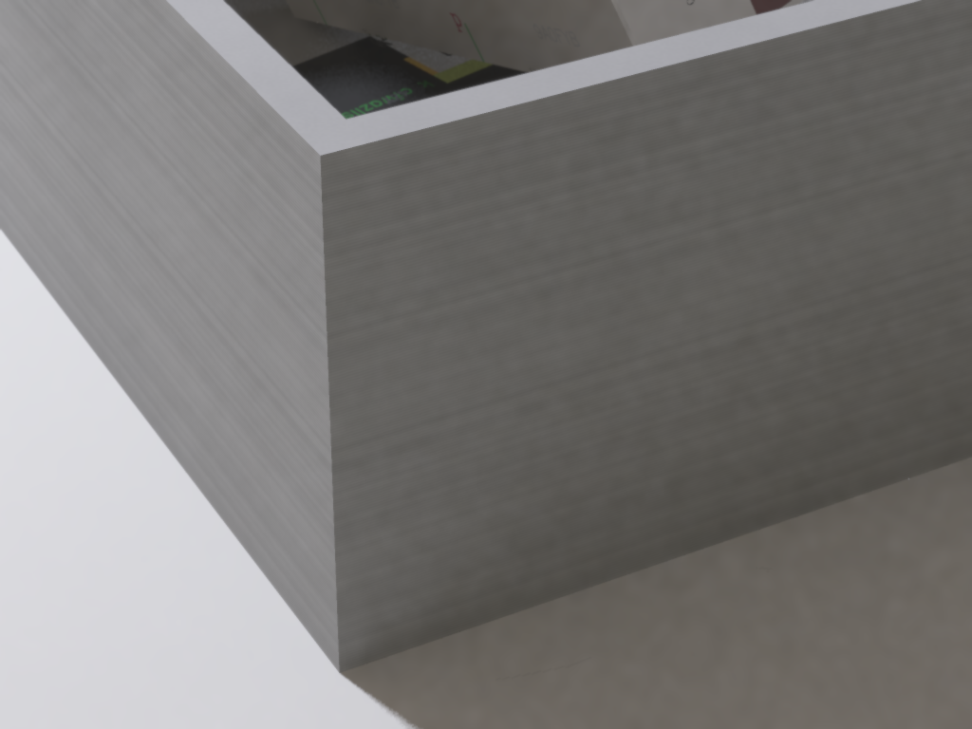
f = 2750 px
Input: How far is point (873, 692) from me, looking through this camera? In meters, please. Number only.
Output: 0.553
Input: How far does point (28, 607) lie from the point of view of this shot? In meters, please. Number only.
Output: 0.575
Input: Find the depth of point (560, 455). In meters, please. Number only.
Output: 0.557
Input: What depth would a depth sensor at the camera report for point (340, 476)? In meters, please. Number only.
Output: 0.531
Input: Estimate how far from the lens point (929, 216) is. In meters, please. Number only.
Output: 0.574
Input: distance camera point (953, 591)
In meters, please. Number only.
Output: 0.580
